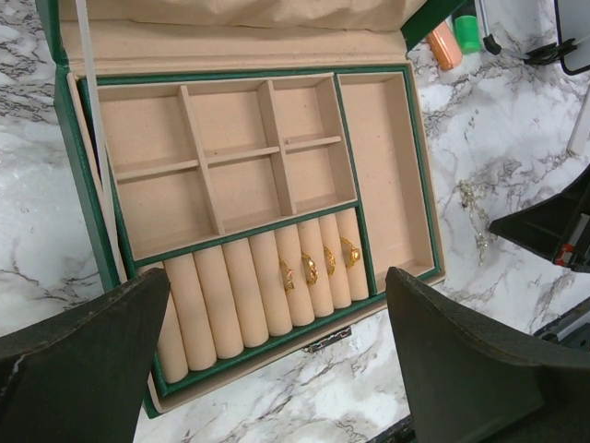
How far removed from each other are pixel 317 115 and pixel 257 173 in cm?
5.9

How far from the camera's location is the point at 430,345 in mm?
102

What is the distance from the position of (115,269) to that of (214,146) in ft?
0.28

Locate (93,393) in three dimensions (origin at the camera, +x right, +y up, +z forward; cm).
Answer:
(-4.7, -4.0, 9.2)

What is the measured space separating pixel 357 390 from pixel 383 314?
2.71 inches

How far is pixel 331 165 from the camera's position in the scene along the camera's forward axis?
266mm

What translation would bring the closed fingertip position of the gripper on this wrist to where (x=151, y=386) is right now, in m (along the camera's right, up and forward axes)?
(-0.062, -0.058, 0.040)

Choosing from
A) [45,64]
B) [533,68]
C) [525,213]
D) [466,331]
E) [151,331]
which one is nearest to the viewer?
[466,331]

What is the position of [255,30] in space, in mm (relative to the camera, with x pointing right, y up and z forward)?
(-22, 105, 220)

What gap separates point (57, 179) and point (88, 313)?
159 mm

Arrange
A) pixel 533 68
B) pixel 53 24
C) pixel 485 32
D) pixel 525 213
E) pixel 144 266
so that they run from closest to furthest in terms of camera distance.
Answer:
pixel 53 24 < pixel 144 266 < pixel 525 213 < pixel 485 32 < pixel 533 68

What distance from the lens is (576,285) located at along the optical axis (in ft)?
1.80

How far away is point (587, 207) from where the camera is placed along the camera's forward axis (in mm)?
337

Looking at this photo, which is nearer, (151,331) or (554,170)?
(151,331)

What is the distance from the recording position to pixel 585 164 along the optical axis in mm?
564

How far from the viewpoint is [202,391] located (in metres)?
0.20

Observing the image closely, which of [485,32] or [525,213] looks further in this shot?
[485,32]

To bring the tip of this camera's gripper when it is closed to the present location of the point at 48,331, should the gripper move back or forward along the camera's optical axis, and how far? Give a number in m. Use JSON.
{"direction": "back", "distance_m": 0.063}

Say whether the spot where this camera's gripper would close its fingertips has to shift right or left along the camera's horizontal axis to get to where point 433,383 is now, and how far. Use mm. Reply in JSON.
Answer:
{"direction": "right", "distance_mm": 42}

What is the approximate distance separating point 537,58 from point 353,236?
1.295 feet

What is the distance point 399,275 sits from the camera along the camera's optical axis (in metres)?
0.13

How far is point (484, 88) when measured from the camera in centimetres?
43.9

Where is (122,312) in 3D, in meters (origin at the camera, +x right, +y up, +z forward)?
(-0.046, -0.024, 0.106)

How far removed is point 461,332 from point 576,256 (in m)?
0.32

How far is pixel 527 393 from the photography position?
2.36 inches

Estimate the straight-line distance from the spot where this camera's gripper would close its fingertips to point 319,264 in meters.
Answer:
0.10

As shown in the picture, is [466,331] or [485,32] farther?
[485,32]
